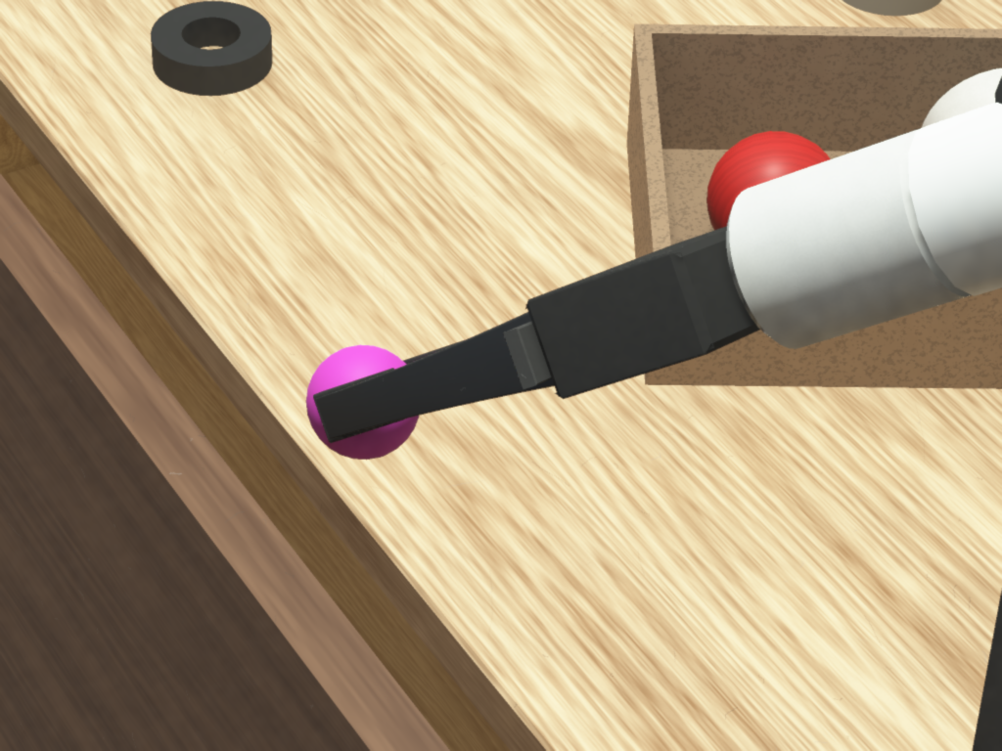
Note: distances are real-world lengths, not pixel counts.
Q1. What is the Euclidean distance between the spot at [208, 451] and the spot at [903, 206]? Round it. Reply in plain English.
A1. It's about 24 cm.

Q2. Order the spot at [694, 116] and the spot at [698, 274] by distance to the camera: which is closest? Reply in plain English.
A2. The spot at [698, 274], it seems.

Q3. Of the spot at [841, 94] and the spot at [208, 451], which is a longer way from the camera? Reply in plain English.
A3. The spot at [841, 94] sits farther back.

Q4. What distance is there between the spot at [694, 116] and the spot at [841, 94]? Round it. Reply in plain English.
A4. Estimated: 8 cm.

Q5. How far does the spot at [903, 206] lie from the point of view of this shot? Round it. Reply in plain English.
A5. That's 86 cm.

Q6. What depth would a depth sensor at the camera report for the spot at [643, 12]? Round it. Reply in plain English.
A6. I'd estimate 163 cm.

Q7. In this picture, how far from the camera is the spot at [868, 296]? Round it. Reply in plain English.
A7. I'd estimate 88 cm.

